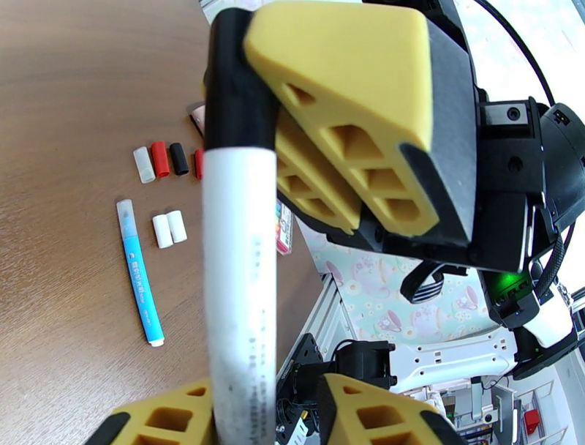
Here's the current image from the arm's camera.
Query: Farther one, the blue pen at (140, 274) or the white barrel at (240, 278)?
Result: the blue pen
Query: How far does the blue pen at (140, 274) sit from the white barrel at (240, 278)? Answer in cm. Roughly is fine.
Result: 23 centimetres
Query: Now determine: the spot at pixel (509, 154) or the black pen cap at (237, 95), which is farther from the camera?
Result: the spot at pixel (509, 154)
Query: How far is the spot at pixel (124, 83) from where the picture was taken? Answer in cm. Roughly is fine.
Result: 30 centimetres
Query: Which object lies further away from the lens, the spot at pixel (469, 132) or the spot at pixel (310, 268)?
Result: the spot at pixel (310, 268)
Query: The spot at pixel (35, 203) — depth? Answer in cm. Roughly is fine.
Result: 18 centimetres
